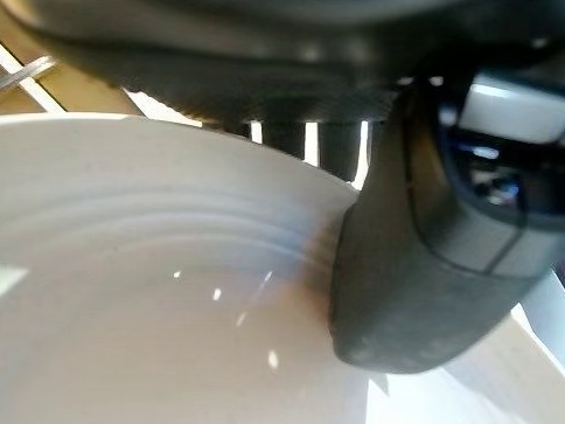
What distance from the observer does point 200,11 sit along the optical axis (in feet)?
0.244

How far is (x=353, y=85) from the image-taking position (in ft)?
0.257

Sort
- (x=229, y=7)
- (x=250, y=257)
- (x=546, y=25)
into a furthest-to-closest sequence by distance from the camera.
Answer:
1. (x=250, y=257)
2. (x=229, y=7)
3. (x=546, y=25)

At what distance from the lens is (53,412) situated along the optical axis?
106 mm

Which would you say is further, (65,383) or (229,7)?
(65,383)

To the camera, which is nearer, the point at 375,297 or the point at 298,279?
the point at 375,297

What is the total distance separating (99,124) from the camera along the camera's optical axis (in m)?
0.090

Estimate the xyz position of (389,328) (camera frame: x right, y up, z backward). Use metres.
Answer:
(0.025, -0.027, -0.079)

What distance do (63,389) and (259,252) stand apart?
0.068 m

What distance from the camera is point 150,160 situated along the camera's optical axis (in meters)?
0.090

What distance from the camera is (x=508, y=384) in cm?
9.9

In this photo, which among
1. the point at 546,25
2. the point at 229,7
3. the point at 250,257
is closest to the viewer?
the point at 546,25

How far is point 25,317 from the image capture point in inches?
4.14

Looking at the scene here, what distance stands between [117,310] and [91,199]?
0.118 ft

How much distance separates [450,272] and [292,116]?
0.189 feet

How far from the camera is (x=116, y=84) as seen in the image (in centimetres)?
8.0

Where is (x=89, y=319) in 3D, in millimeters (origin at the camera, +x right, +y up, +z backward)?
(-55, -31, -110)

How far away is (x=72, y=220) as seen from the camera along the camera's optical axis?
97mm

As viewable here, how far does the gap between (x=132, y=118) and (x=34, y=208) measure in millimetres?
34

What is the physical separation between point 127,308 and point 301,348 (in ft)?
0.174

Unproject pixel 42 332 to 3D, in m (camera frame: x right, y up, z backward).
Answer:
(-0.066, -0.034, -0.107)

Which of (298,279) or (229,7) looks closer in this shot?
(229,7)

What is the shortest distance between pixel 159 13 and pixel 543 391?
0.451 feet
